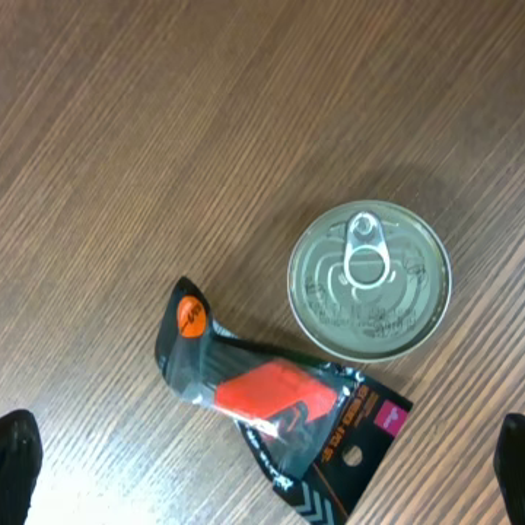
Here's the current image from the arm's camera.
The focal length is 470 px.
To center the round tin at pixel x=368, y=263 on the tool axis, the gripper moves 47 mm right and 25 mm down.
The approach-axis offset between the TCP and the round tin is 136 mm.
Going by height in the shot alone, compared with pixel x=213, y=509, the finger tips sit higher.
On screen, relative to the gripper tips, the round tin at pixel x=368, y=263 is higher.
